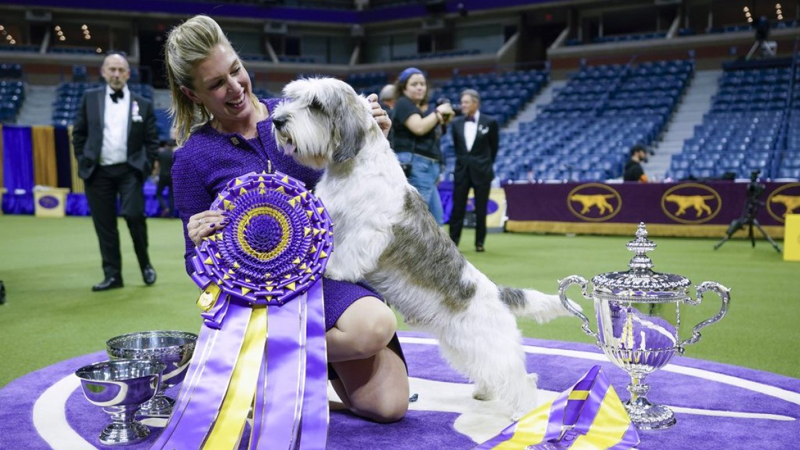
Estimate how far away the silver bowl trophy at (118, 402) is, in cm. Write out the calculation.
Opposite edges: (75, 373), (161, 373)
Physical size ≈ 29.2 cm
Apparent size = 161 − 75 = 86 px
Focal length ≈ 690 px
Distance from the camera = focal length × physical size ÷ apparent size = 690 × 29.2 ÷ 86 = 234.3 cm
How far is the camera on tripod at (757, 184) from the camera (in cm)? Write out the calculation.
Opposite edges: (759, 170), (753, 201)
Physical size ≈ 36.3 cm
Apparent size = √((759 − 753)² + (201 − 170)²) = 32 px
Distance from the camera = focal length × physical size ÷ apparent size = 690 × 36.3 ÷ 32 = 782.7 cm
